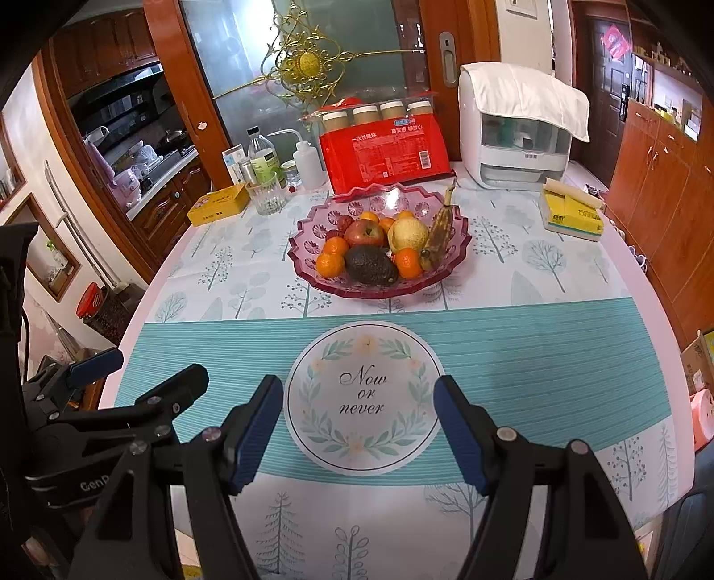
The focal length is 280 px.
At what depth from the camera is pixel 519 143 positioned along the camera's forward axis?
42.9cm

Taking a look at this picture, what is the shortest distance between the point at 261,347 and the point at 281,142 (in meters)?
0.577

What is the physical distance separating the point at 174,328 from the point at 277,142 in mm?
548

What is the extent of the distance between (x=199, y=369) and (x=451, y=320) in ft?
1.039

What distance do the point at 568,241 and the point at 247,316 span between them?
61.7 cm

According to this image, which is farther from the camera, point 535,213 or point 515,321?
point 535,213

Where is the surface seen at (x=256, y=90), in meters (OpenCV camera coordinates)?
(-0.284, -0.607, 0.546)

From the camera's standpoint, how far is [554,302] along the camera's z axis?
0.342 meters

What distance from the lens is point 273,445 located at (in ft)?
0.966

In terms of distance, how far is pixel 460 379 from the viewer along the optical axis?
30.9 cm

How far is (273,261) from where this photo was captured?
0.504 meters

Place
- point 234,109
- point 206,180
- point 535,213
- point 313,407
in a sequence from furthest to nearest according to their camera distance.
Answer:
point 206,180 > point 234,109 > point 535,213 > point 313,407

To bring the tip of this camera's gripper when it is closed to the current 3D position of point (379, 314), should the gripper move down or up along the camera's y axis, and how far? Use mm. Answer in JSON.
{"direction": "up", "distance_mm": 26}

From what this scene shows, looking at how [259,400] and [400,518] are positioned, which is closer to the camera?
[259,400]

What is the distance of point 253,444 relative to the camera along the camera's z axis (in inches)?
3.21

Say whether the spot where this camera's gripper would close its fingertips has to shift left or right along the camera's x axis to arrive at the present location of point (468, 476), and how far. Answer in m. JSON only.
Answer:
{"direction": "right", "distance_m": 0.036}

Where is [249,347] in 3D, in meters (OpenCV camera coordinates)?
(-0.166, 0.062, 0.390)

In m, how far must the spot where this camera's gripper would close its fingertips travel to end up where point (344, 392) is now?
0.209

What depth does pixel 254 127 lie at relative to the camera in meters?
0.557

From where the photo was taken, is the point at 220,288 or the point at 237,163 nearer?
the point at 220,288

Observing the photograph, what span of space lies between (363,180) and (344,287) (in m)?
0.315

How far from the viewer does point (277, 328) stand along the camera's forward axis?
403 millimetres

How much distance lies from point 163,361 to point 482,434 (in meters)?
0.519

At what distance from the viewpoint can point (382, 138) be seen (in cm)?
50.6

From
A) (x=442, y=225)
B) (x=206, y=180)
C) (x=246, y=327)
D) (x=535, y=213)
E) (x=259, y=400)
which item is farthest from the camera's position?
(x=206, y=180)

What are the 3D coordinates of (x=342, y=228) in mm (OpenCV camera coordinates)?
(-26, -134, 453)

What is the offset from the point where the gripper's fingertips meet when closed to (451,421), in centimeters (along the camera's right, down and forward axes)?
(3.6, 0.9, -3.3)
